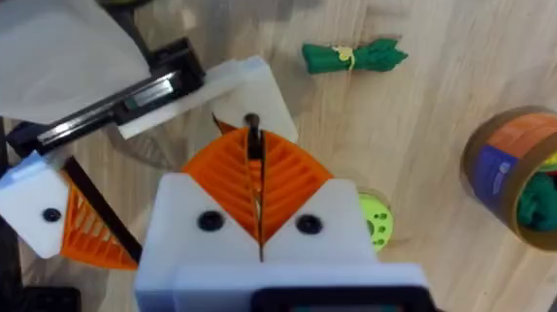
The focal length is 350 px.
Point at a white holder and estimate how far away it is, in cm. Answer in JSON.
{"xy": [230, 89], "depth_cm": 19.0}
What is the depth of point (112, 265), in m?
0.236
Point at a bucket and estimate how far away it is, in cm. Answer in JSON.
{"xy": [513, 172], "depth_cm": 35.1}
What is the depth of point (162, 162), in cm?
40.3
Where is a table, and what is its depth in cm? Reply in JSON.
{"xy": [406, 2], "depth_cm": 36.1}
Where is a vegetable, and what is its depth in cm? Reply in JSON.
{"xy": [352, 57], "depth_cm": 35.5}
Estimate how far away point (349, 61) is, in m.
0.355
